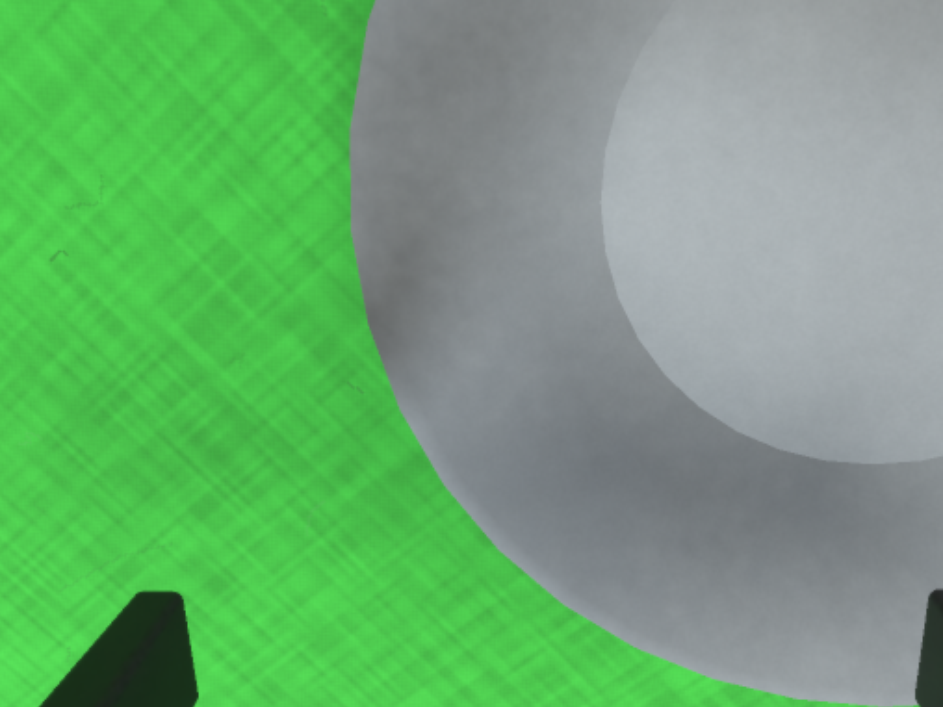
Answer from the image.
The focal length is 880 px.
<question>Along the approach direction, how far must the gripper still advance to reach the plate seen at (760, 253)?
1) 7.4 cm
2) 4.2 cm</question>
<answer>2</answer>
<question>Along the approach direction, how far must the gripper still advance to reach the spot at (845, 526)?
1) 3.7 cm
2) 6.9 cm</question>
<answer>1</answer>
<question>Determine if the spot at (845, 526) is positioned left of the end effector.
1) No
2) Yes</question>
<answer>1</answer>
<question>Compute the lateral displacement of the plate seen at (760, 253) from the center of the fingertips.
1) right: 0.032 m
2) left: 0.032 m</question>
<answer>1</answer>
